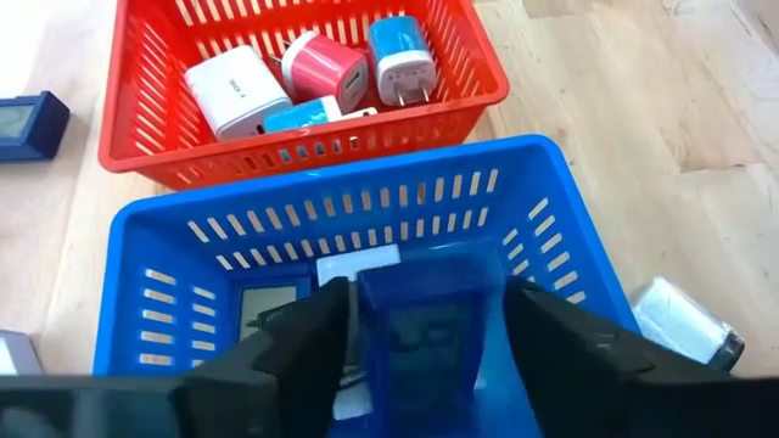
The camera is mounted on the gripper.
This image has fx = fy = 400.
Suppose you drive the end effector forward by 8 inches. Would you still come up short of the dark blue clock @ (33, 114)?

no

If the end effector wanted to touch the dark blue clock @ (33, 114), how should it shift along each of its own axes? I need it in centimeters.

left by 19.6 centimeters, up by 3.9 centimeters and forward by 11.1 centimeters

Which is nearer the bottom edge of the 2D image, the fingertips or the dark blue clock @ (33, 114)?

the fingertips

